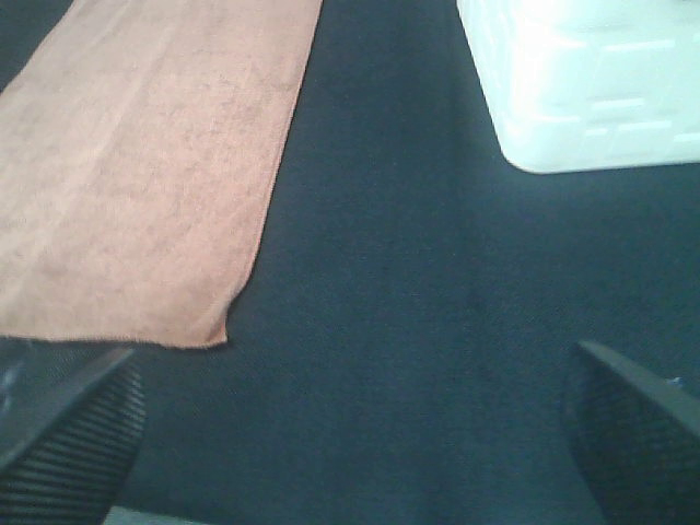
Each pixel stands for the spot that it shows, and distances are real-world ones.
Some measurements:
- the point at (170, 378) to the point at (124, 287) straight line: 0.093 m
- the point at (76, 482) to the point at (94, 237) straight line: 0.408 m
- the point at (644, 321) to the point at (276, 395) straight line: 0.256 m
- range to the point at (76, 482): 0.093 m
